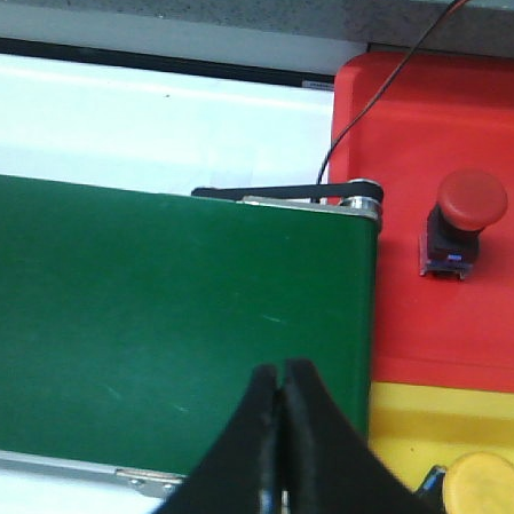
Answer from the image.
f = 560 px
To set a cup down as far from the small yellow-capped button near <485, 492> as possible, which side of the image should it go on, right or left?
left
Would a gripper starting at the left edge of the image have more or less risk of hitting the small yellow-capped button near <485, 492> than one at the right edge?
less
